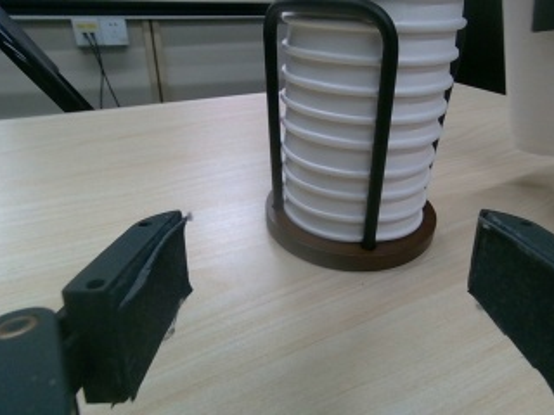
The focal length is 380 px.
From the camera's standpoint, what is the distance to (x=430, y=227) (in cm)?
21.8

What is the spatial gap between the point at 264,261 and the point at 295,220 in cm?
3.0

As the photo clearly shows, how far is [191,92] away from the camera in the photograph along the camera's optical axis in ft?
5.253

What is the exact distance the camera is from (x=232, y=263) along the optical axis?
20.7 cm

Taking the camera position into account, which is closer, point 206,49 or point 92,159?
point 92,159

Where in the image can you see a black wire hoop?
(331, 104)

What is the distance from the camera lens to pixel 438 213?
0.253 m

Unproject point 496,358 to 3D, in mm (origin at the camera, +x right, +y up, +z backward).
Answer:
(92, -64, -153)

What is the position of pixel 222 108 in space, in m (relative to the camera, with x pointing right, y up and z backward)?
(-0.067, 0.123, -0.468)

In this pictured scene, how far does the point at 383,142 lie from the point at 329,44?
0.049 meters

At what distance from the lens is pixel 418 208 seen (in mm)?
205

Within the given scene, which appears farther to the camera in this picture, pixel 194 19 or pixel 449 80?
pixel 194 19

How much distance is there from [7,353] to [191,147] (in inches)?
12.14

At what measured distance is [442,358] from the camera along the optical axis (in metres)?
0.153

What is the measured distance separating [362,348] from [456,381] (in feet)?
0.124

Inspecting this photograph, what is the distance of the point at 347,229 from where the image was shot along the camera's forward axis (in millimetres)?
200

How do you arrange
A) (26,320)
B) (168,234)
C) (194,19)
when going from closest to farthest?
(26,320) → (168,234) → (194,19)

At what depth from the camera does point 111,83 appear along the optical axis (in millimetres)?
1449
